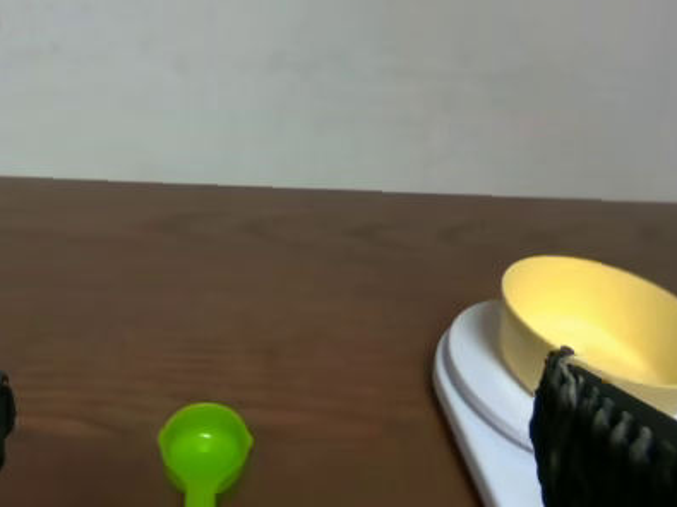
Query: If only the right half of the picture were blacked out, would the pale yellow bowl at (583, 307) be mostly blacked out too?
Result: yes
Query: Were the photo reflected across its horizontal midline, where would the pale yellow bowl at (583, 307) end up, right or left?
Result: right
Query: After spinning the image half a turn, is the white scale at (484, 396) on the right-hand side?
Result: no
